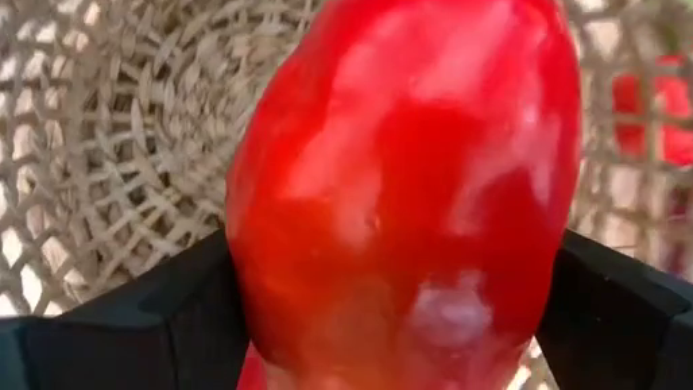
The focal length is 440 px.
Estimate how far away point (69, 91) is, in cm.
25.7
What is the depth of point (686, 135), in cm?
18.9
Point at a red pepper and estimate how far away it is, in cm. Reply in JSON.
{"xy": [409, 161], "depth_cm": 6.5}
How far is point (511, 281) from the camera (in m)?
0.07
